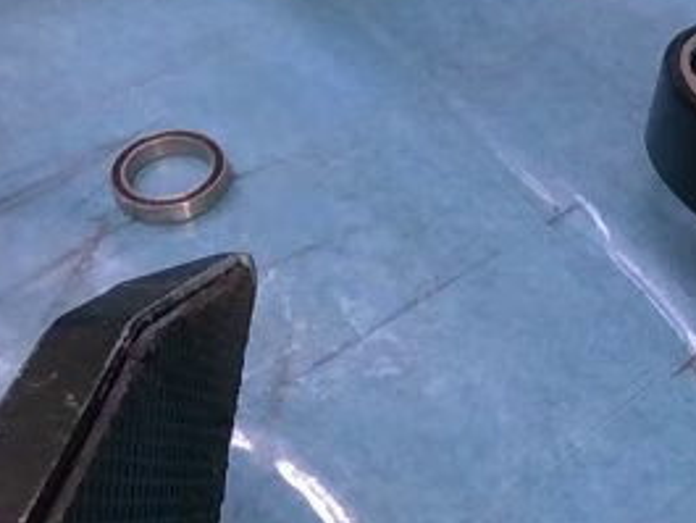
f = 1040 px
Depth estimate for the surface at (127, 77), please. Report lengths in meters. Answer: About 0.215 meters from the camera.
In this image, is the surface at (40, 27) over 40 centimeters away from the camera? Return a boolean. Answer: False
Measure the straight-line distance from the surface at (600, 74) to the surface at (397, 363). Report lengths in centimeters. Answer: Best guess: 8.2 centimeters.
